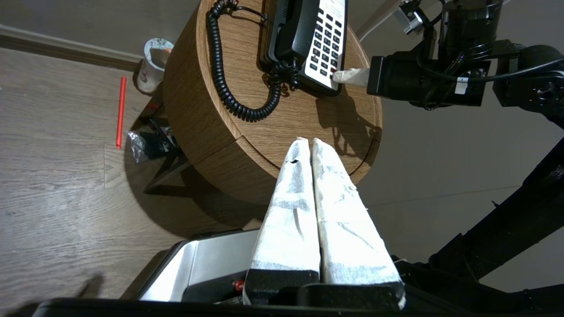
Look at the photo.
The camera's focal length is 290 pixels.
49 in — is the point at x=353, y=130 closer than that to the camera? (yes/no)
yes
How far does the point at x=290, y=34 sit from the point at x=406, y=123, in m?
0.770
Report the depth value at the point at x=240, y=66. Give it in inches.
16.2
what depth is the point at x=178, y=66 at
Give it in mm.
423
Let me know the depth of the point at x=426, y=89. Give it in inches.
14.6
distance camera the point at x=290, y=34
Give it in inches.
16.0
